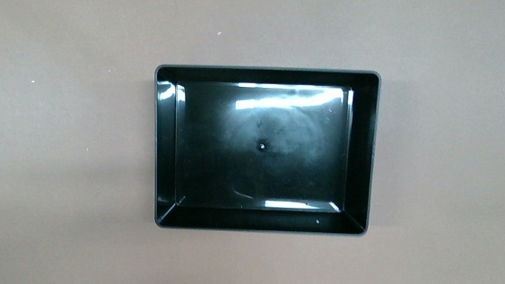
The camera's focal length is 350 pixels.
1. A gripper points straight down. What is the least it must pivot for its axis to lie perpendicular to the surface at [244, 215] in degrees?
roughly 73 deg
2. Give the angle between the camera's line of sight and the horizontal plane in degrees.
roughly 87 deg
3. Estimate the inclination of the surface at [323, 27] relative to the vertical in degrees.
roughly 90 deg
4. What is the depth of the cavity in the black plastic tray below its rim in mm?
roughly 63 mm
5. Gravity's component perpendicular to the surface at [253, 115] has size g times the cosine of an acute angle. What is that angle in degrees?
roughly 1 deg
